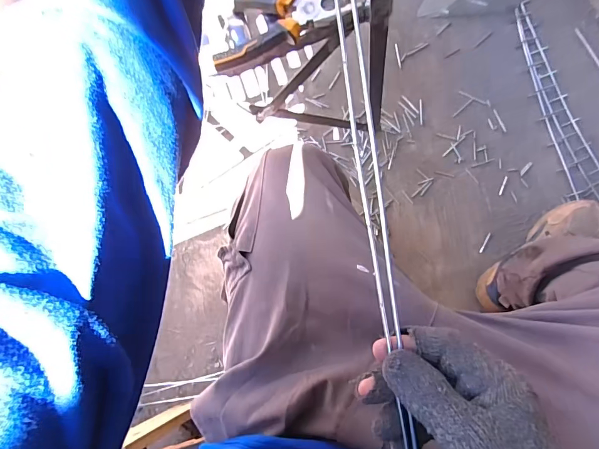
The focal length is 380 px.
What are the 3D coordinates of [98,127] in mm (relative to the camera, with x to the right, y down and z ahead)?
(-89, -42, 177)

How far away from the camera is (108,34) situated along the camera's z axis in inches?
7.77

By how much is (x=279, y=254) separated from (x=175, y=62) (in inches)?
9.46

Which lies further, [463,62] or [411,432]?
[463,62]

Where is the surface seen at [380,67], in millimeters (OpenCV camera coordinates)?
(116, -222, 565)

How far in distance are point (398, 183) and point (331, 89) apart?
0.256m

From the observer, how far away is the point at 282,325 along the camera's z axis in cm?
39.1

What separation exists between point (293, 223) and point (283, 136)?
1.562ft

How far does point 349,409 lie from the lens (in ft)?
1.063

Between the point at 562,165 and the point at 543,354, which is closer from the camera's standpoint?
the point at 543,354

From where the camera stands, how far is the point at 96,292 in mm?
155

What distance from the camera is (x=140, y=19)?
0.682ft

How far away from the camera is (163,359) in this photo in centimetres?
83.5

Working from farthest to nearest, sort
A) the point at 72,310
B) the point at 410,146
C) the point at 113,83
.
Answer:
the point at 410,146 > the point at 113,83 > the point at 72,310

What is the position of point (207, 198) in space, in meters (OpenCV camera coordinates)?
(-0.202, -0.055, 0.855)

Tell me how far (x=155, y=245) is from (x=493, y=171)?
0.766m

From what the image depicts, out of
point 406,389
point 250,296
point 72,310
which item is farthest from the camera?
point 250,296

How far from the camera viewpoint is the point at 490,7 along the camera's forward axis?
82.8cm

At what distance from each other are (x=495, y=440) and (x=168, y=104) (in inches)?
10.07

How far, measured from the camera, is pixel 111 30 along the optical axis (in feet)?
0.653

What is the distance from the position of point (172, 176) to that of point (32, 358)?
0.363 ft

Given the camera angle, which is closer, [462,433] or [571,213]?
[462,433]

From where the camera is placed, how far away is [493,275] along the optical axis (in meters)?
0.710
